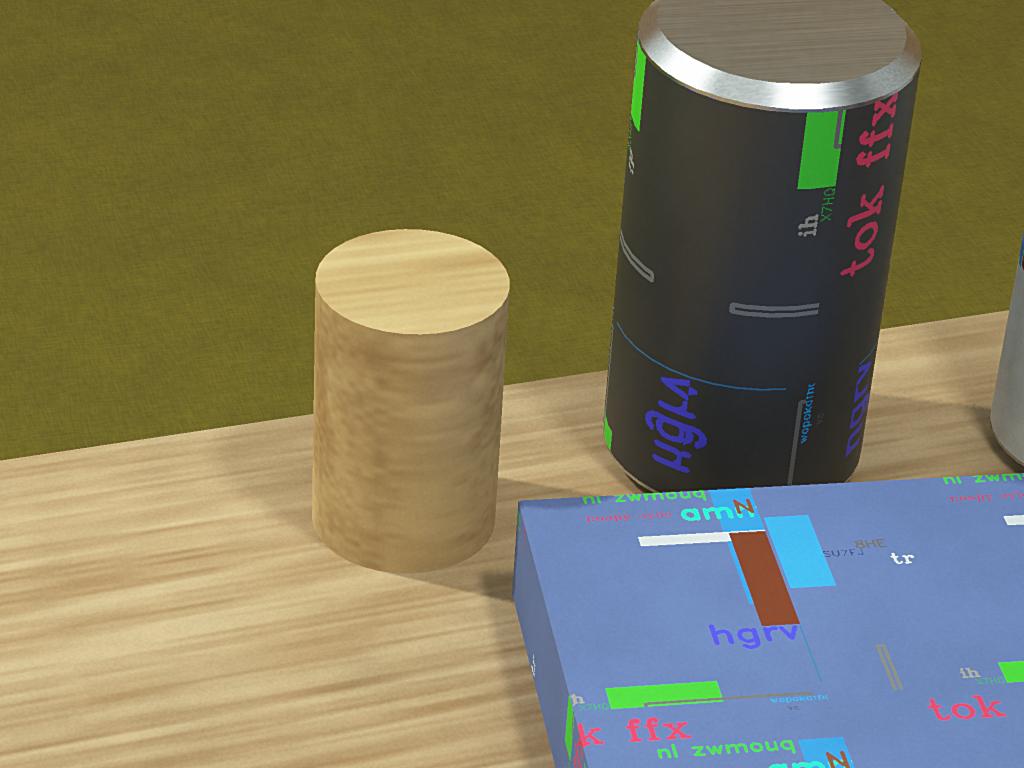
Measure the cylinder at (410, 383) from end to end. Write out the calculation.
Real span ≈ 8.2 cm
Opposite edges: (408, 572), (413, 229)
Span in pixels = √((413 − 408)² + (572 − 229)²) = 343 px
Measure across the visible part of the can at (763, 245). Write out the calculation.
Real span ≈ 6.5 cm
Opposite edges: (620, 233), (890, 257)
Span in pixels = √((890 − 620)² + (257 − 233)²) = 271 px
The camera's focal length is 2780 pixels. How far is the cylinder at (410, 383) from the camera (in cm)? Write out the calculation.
Distance from the camera = focal length × real span ÷ span in pixels = 2780 × 8.2 ÷ 343 = 66.5 cm
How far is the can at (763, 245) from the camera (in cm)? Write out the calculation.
Distance from the camera = focal length × real span ÷ span in pixels = 2780 × 6.5 ÷ 271 = 66.7 cm
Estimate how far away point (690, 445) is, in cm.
67.5
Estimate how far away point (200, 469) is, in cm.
69.4
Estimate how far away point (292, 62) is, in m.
2.48
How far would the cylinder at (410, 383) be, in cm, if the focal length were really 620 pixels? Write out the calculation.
Distance from the camera = focal length × real span ÷ span in pixels = 620 × 8.2 ÷ 343 = 14.8 cm
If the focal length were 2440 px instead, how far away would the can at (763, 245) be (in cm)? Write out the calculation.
Distance from the camera = focal length × real span ÷ span in pixels = 2440 × 6.5 ÷ 271 = 58.5 cm
